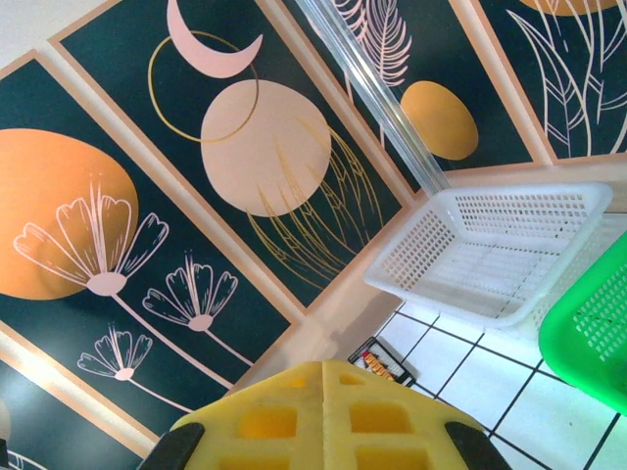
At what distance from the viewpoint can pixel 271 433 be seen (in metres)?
0.073

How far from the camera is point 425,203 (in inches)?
31.22

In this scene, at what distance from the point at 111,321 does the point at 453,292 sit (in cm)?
59.7

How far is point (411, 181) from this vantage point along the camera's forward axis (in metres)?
0.861

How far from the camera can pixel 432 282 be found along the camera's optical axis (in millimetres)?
761

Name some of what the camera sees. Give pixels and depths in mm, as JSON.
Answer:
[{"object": "white basket", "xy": [490, 245], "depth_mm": 734}]

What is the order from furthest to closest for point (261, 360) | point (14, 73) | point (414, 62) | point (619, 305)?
point (261, 360) > point (414, 62) > point (14, 73) > point (619, 305)

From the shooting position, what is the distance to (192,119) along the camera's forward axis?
668 millimetres

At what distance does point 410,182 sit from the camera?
86.0 centimetres

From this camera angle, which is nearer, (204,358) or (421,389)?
(421,389)

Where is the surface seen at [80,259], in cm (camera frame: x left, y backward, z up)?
(37.3, -61.6, -3.3)

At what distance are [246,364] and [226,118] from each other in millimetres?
460

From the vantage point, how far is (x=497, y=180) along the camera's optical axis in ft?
2.434

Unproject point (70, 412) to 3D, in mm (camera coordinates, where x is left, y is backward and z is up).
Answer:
(399, -628, -285)

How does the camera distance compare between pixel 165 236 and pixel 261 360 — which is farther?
pixel 261 360

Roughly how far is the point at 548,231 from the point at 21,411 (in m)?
0.895

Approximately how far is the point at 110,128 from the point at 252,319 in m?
0.411

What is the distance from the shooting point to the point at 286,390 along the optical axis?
7.5 centimetres
